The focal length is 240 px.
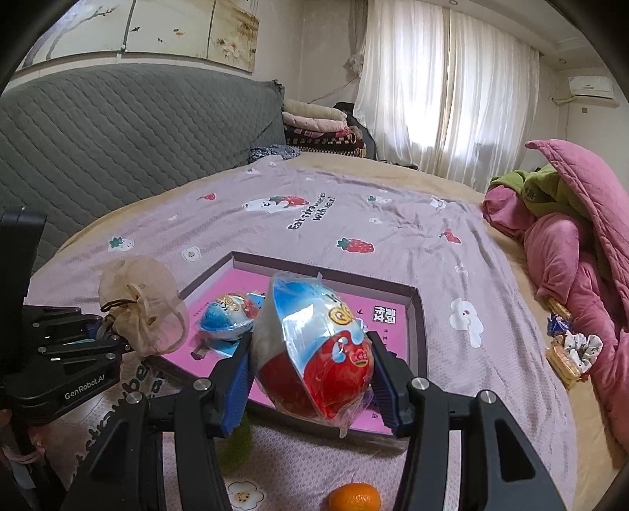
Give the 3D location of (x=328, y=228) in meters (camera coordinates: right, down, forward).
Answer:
(0.037, -0.103, 0.534)

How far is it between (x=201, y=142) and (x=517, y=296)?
4.109 feet

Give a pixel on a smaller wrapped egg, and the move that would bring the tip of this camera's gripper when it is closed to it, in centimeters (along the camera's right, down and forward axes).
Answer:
(227, 320), offset (-9.0, 1.2, 11.1)

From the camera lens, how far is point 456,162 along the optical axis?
214.3 centimetres

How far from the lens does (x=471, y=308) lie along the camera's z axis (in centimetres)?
33.6

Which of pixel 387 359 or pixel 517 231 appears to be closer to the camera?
pixel 387 359

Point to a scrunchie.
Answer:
(570,354)

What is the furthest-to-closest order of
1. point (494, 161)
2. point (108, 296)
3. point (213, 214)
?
point (494, 161)
point (213, 214)
point (108, 296)

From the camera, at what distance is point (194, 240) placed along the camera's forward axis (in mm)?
440

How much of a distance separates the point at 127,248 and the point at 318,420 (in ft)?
1.746

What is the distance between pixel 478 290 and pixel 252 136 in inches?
55.95

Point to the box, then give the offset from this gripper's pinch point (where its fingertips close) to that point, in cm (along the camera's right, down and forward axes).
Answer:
[401, 331], offset (11.3, 3.6, 16.1)

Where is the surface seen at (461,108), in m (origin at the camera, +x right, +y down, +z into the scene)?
(1.619, -1.806, 1.765)

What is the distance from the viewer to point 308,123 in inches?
63.93

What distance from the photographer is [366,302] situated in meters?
0.338

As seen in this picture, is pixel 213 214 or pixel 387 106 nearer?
pixel 213 214

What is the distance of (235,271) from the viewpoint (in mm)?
386

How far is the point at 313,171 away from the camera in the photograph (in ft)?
3.157

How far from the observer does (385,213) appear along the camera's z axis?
0.637 m

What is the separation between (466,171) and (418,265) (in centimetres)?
258.8

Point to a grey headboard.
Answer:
(117, 130)
